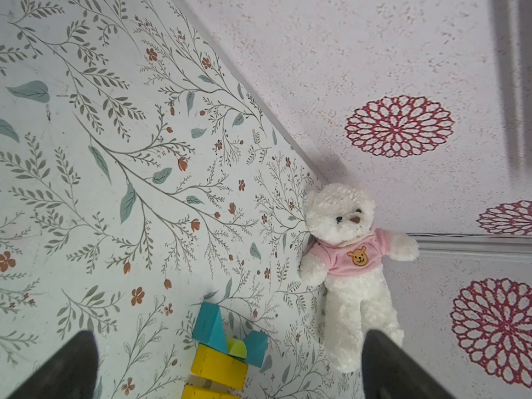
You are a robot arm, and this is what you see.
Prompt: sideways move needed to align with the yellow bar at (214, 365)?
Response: Left by 1.0 inches

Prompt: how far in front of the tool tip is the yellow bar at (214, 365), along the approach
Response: 6.6 inches

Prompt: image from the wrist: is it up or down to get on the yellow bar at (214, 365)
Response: Down

